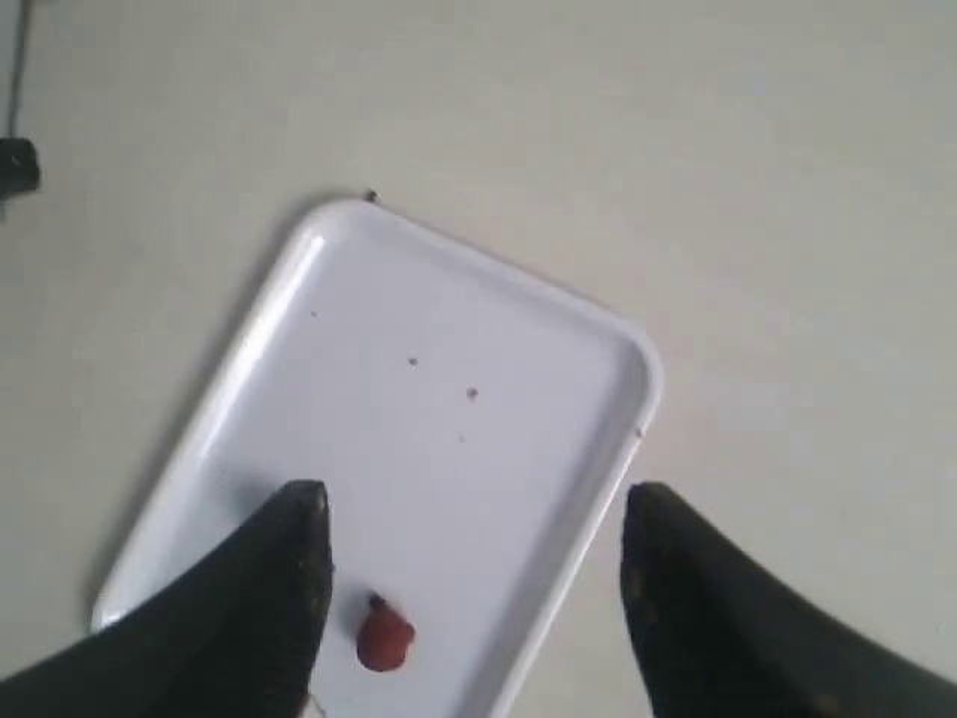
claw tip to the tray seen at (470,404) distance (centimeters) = 22.2
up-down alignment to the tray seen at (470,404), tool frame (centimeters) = 8.0 down
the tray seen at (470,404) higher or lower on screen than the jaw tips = higher
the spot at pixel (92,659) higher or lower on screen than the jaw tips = lower
